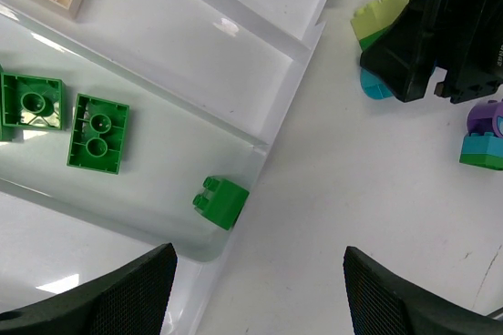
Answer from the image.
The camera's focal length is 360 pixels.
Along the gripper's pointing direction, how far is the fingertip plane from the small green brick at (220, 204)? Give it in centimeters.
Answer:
Approximately 8.3 centimeters.
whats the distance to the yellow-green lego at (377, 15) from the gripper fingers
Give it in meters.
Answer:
0.255 meters, roughly.
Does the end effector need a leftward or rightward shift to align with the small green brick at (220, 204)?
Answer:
Left.
